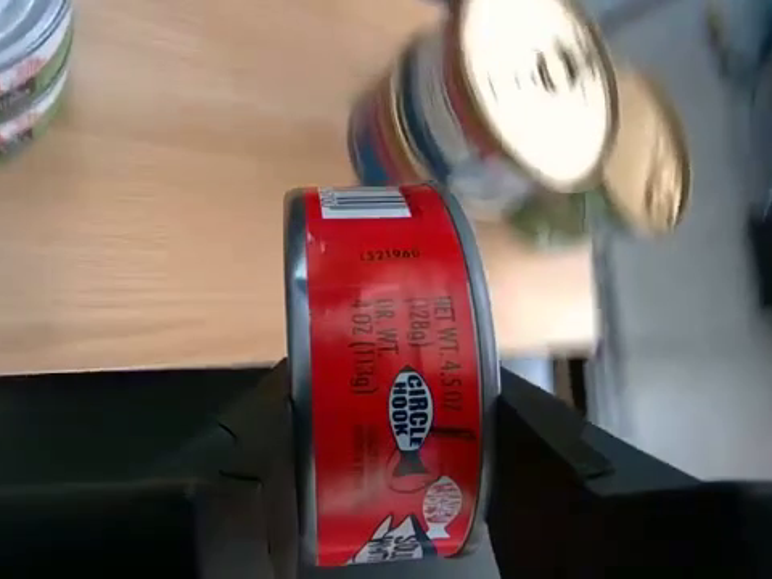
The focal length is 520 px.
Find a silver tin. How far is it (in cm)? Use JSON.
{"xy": [296, 279], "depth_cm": 8.4}
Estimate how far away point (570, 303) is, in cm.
31.4
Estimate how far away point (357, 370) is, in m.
0.080
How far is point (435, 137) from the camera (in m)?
0.191
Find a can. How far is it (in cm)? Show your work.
Location: (393, 359)
Opposite edges: (291, 378), (498, 369)
Size in pixels = √((498 - 291)² + (378 - 369)²) = 207 px
Actual size ≈ 3.3 cm
Distance = focal length · actual size / size in pixels = 520 · 3.3 / 207 = 8.3 cm
